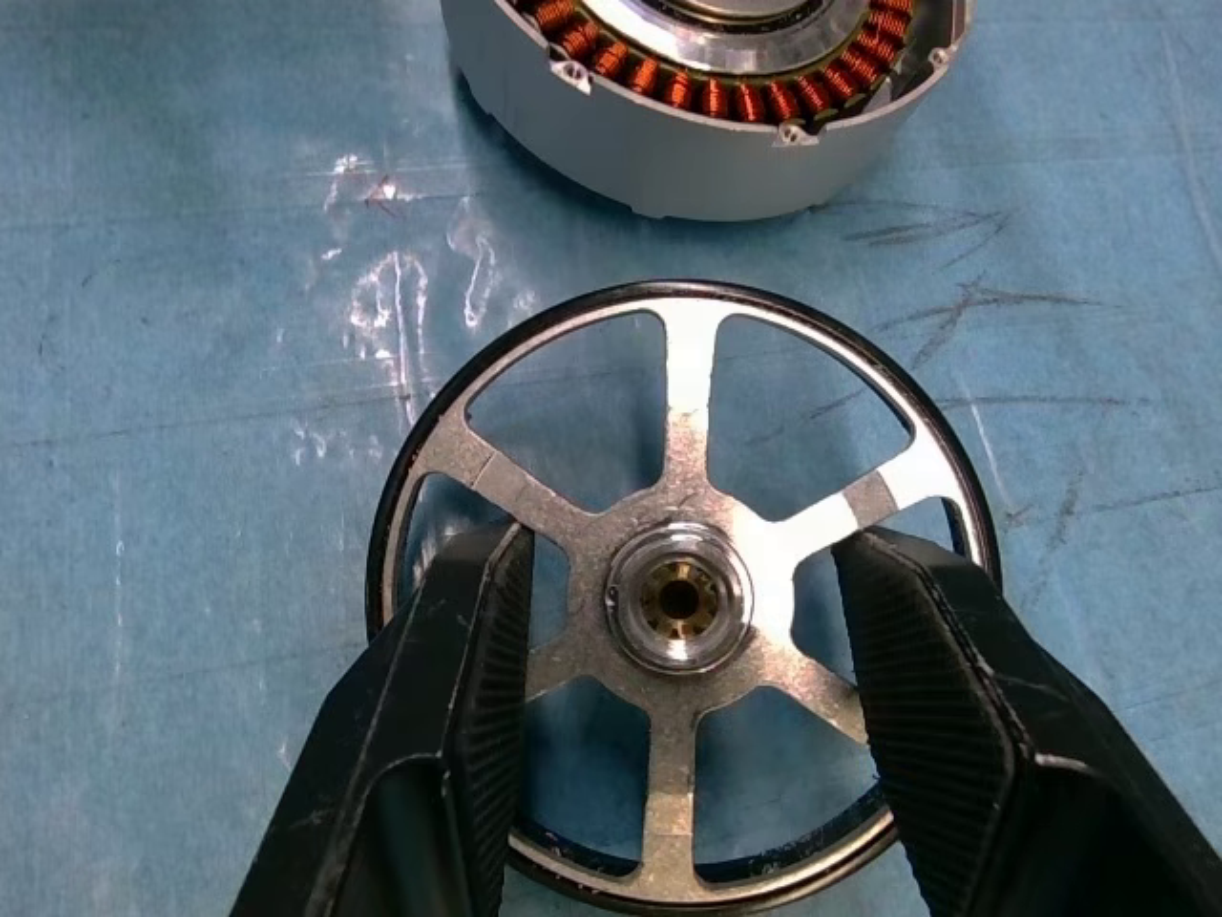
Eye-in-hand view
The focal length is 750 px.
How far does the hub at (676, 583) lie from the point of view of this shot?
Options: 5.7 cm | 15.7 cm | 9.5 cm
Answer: 9.5 cm
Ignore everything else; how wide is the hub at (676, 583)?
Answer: 1.8 cm
